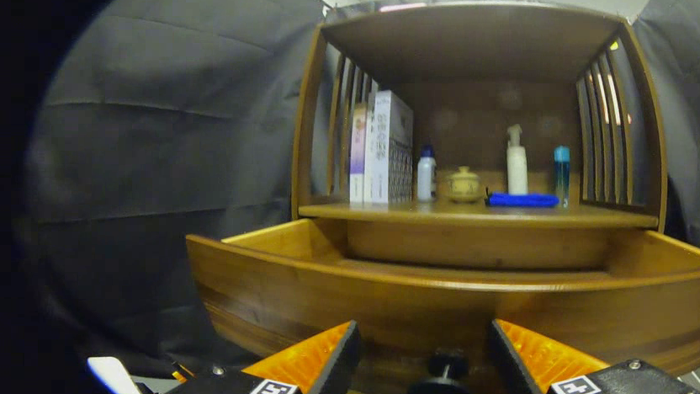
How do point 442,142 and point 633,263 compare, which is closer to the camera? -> Point 633,263 is closer.
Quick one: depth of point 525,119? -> That's 21.6in.
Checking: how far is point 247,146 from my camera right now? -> 38.7in from the camera.
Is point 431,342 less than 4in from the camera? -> Nope.
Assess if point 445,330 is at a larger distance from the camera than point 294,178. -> Nope.
